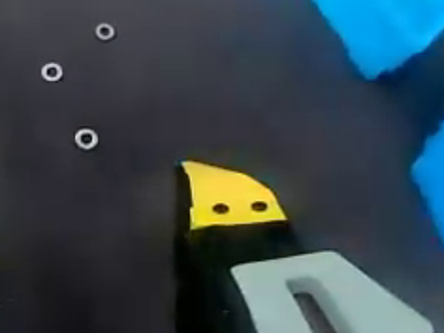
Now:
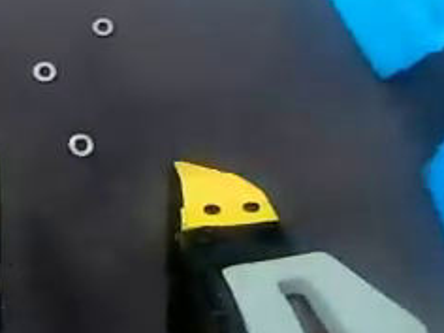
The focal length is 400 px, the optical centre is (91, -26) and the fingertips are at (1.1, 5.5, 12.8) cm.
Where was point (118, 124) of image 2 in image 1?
[123, 123]
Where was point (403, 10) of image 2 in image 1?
[387, 15]
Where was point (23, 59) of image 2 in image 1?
[30, 61]
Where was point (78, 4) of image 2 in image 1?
[81, 12]
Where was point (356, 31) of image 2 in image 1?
[343, 35]
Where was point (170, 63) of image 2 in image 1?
[169, 65]
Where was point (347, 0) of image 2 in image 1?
[334, 8]
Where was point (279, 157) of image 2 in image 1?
[273, 152]
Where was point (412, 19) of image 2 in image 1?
[396, 24]
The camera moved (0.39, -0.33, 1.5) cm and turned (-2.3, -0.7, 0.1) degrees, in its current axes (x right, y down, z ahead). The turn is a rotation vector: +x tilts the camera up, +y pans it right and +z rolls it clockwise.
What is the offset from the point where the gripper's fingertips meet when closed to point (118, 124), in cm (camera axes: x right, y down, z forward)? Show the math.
In image 1: (123, 123)
Lens distortion: small
Corrected for the turn = (123, 123) rotated by (2.3, 0.7, -0.1) degrees = (128, 105)
Shift in y = 105 - 124 = -19 px
Pixels from centre = 105 - (-26) = 131 px
Depth = (focal length * move down - pixels from centre * move ahead) / shift = (400 * (-0.33) - 131 * 1.5) / (-19) = (-132 - 196.5) / (-19) = -328.5 / (-19) = 17.3 cm
Right of the camera ≈ 1.2 cm
Down from the camera ≈ 6.8 cm
Offset = (right, down, depth) - fingertips = (1.2, 6.8, 17.3) - (1.1, 5.5, 12.8) = (0.1, 1.3, 4.5) cm
Would closing now pinch that exact spot? no
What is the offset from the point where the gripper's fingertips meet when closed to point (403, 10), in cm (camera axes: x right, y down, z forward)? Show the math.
In image 1: (387, 15)
Lens distortion: noticeable, but triangulation still works here
Corrected for the turn = (387, 15) rotated by (2.3, 0.7, -0.1) degrees = (394, -1)
Shift in y = -1 - 10 = -11 px
Pixels from centre = -1 - (-26) = 25 px
Depth = (focal length * move down - pixels from centre * move ahead) / shift = (400 * (-0.33) - 25 * 1.5) / (-11) = (-132 - 37.5) / (-11) = -169.5 / (-11) = 15.4 cm
Right of the camera ≈ 15.6 cm
Down from the camera ≈ 1.8 cm
Offset = (right, down, depth) - fingertips = (15.6, 1.8, 15.4) - (1.1, 5.5, 12.8) = (14.5, -3.7, 2.6) cm
Would closing now pinch that exact spot? no
